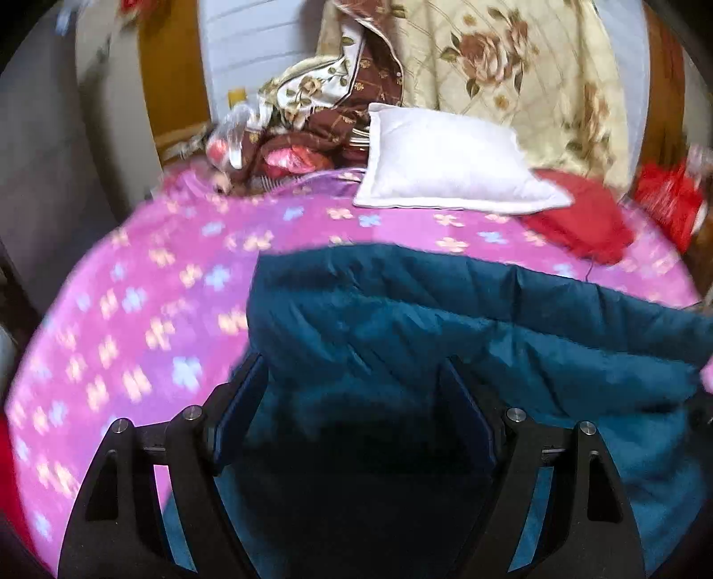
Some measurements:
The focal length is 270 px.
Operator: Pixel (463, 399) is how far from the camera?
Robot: 3.4 inches
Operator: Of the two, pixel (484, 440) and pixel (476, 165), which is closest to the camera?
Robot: Pixel (484, 440)
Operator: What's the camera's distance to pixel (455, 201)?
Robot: 18.3 inches
